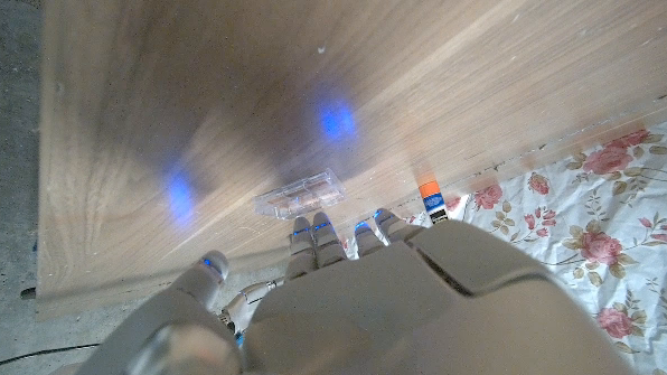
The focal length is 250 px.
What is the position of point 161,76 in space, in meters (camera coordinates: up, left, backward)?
(0.033, 0.056, -0.082)

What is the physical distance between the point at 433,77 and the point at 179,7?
10.9 cm

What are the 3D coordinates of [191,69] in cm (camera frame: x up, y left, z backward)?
(3.5, 4.7, -8.3)

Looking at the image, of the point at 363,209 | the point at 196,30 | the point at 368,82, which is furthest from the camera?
the point at 363,209

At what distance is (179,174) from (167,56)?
0.081 metres

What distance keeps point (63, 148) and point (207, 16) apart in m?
0.083

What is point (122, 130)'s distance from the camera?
98mm

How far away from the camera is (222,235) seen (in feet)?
1.000

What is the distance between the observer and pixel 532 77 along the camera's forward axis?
6.27 inches

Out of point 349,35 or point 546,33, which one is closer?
point 349,35

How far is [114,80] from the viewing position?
0.255 ft

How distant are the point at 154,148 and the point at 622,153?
732mm

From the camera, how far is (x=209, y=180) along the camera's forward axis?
0.158m

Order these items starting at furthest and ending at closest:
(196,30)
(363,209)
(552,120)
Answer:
(363,209) > (552,120) > (196,30)

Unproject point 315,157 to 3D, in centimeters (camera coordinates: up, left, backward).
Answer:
(1.9, 1.3, -17.3)

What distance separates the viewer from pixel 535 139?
31.2 cm

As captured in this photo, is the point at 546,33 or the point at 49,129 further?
the point at 546,33

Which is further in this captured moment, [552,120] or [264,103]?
[552,120]

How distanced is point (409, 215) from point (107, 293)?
2.337 feet

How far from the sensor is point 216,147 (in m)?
0.127

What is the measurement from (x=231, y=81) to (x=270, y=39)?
0.021m

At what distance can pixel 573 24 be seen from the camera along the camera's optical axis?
121mm

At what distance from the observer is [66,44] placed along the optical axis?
0.213ft
